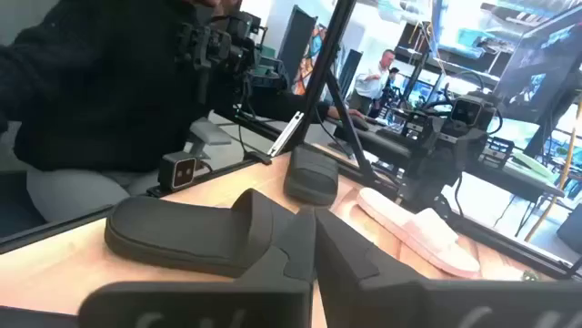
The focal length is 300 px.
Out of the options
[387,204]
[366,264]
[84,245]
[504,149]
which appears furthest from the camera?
[387,204]

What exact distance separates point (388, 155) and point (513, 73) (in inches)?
22.26

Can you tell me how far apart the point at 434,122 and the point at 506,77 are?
2.781ft

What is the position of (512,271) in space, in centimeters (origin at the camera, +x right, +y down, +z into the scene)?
(44.6, 21.2, 58.2)

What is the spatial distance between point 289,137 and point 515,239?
0.621m

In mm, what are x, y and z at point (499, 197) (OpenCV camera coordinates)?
(672, 101, 930)

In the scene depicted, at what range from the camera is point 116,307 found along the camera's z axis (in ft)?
0.115

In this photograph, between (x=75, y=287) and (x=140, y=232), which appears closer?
(x=75, y=287)

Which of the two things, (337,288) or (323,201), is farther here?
(323,201)

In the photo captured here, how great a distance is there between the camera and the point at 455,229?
27.30 inches

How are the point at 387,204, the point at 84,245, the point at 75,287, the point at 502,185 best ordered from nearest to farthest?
the point at 75,287, the point at 84,245, the point at 387,204, the point at 502,185

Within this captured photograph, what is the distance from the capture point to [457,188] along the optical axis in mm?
726

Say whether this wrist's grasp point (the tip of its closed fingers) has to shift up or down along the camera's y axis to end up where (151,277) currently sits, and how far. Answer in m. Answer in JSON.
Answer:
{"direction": "down", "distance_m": 0.090}

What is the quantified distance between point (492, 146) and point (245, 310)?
615 mm

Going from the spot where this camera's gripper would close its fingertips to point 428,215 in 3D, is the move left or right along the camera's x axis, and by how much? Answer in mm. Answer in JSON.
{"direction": "right", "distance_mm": 245}

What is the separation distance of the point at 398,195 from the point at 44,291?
675mm

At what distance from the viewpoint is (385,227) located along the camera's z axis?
1.871 feet

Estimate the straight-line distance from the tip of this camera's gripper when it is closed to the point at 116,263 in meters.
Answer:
0.259

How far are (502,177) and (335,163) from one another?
0.628m

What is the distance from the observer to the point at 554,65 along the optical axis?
862mm

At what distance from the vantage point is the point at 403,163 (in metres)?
1.052

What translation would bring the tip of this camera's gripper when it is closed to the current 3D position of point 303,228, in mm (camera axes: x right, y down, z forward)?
(-6, 0, -23)

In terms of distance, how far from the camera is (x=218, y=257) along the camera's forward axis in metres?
0.314

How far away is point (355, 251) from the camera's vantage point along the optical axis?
71 millimetres

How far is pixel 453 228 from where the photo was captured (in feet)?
2.280

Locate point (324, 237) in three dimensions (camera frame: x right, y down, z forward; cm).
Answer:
(1.0, 2.1, 8.6)

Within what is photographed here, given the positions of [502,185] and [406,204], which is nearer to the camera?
[406,204]
